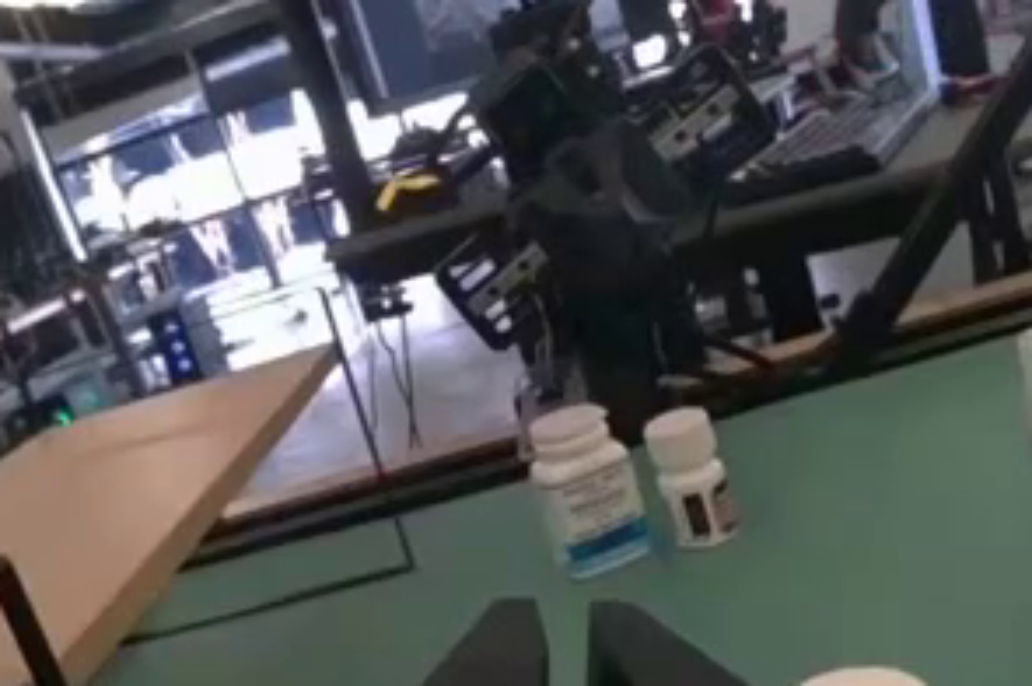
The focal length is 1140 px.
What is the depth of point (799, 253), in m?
1.138
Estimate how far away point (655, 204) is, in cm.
55.8
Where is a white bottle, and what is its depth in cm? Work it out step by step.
Location: (585, 481)
Opposite edges: (564, 407), (610, 569)
Apparent size = √((610 - 564)² + (569 - 407)²) = 168 px
Physical size ≈ 9.0 cm
Distance from the camera = focal length · physical size / apparent size = 1140 · 9.0 / 168 = 61.1 cm
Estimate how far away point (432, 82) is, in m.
1.343
